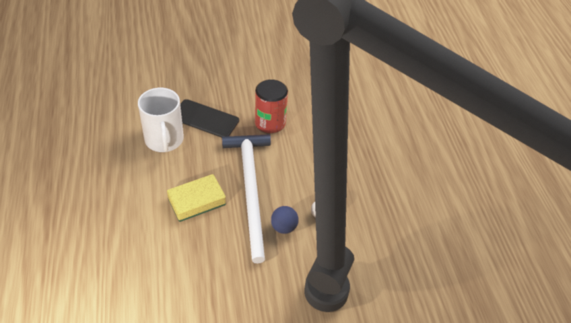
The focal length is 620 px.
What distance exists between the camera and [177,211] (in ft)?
4.105

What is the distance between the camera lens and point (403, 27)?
699mm

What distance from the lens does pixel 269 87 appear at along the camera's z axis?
139.0 centimetres

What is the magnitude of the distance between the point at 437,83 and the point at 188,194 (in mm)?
707

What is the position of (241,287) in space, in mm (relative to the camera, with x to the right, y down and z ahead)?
(-84, 242, 1179)

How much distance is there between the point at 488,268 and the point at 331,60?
689 millimetres

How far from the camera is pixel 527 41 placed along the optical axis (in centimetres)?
172.8

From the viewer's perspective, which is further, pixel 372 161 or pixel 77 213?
pixel 372 161

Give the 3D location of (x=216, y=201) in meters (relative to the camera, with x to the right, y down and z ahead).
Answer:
(-0.143, 0.083, 1.279)

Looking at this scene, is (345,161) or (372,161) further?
(372,161)

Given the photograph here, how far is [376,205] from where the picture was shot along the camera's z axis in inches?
52.12

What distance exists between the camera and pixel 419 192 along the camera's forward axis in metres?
1.354

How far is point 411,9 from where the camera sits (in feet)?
5.914

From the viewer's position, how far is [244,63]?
160.7cm

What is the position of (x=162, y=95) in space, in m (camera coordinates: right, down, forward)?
(-0.275, -0.148, 1.378)

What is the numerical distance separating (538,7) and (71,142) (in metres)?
1.382

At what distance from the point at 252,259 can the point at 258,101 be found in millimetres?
373

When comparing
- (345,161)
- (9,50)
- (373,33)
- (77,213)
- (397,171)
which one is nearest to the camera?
(373,33)

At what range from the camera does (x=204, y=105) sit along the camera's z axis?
1485 mm

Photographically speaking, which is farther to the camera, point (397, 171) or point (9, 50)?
point (9, 50)

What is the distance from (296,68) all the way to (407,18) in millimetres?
398

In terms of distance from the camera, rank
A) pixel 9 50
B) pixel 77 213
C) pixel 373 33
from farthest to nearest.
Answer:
pixel 9 50
pixel 77 213
pixel 373 33

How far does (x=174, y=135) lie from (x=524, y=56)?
0.977 metres
